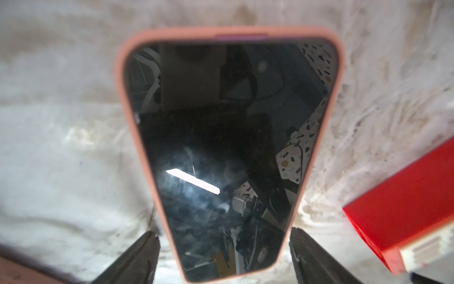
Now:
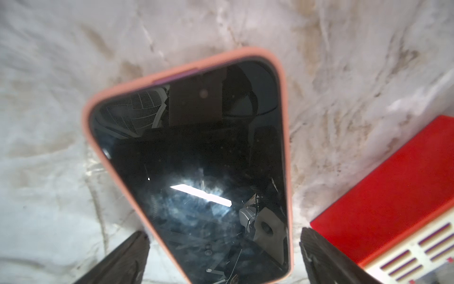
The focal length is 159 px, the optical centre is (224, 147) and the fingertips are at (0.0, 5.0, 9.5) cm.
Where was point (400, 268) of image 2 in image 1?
[425, 252]
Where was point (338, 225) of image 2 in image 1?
[366, 213]
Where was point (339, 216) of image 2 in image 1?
[369, 205]
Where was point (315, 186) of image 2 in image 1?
[361, 172]
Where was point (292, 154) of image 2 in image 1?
[355, 138]
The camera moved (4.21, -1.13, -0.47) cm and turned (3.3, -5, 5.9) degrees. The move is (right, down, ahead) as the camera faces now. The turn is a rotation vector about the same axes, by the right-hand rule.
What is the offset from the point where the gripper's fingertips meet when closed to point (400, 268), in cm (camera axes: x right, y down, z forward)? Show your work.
Same point in image 1: (425, 252)
Lens distortion: small
Corrected for the turn = (425, 252) rotated by (-3.3, 5, -5.9) degrees = (488, 255)
Shift in x = 488 - 400 = 88 px
Pixels from centre = 488 - 224 = 264 px
Depth = (focal length * move right - pixels from centre * move ahead) / shift = (159 * 4.21 - 264 * (-0.47)) / 88 = (669.39 - (-124.08)) / 88 = 793.47 / 88 = 9.0 cm
Right of the camera: about 10.1 cm
Down from the camera: about 6.4 cm
From the fingertips = (right, down, depth) - fingertips = (10.1, 6.4, 9.0) - (0.0, 5.0, 9.5) = (10.1, 1.4, -0.5) cm
Between the fingers? no
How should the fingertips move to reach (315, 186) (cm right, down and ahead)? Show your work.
Same point in image 1: (361, 172)
Lens distortion: small
Corrected for the turn = (361, 172) rotated by (-3.3, 5, -5.9) degrees = (391, 168)
Shift in x = 391 - 315 = 76 px
Pixels from centre = 391 - 224 = 167 px
Depth = (focal length * move right - pixels from centre * move ahead) / shift = (159 * 4.21 - 167 * (-0.47)) / 76 = (669.39 - (-78.49)) / 76 = 747.88 / 76 = 9.8 cm
Right of the camera: about 5.7 cm
Down from the camera: about 2.2 cm
From the fingertips = (right, down, depth) - fingertips = (5.7, 2.2, 9.8) - (0.0, 5.0, 9.5) = (5.7, -2.8, 0.3) cm
Between the fingers? no
